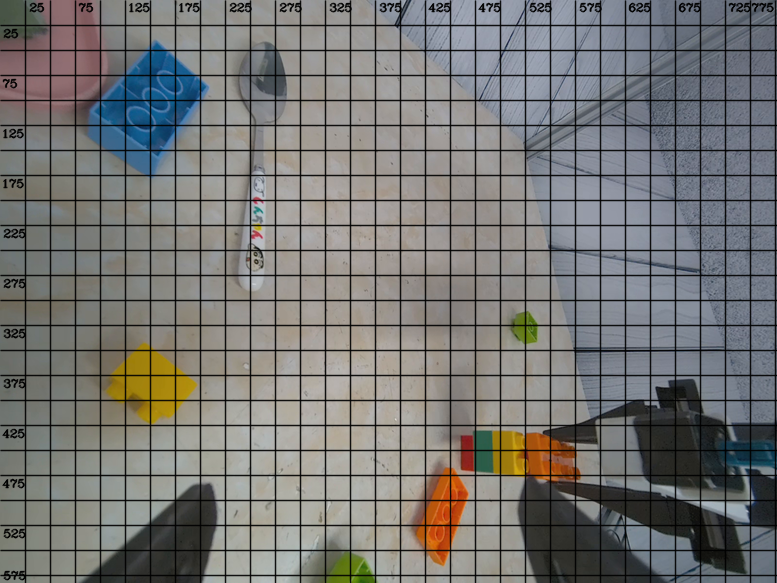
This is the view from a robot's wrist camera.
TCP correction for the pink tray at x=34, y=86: left: 157 mm, then up: 107 mm
